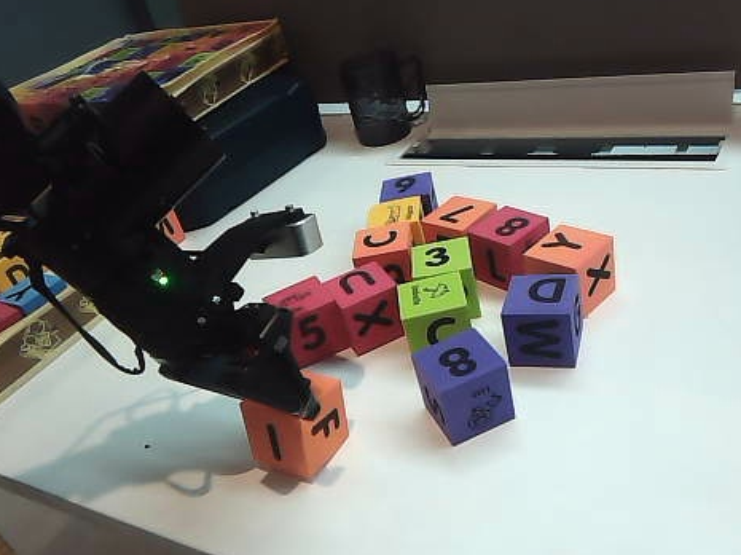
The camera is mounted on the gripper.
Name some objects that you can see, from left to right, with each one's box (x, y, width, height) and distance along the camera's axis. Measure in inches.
1. red letter block: [323, 263, 80, 91], 23.0 in
2. black mug: [341, 49, 86, 98], 36.1 in
3. purple letter block: [379, 172, 58, 43], 28.3 in
4. green letter block: [397, 271, 73, 81], 21.5 in
5. green letter block: [411, 236, 70, 83], 23.6 in
6. purple letter block: [413, 329, 102, 116], 18.6 in
7. red letter block: [469, 206, 81, 83], 23.6 in
8. purple letter block: [502, 274, 81, 93], 20.2 in

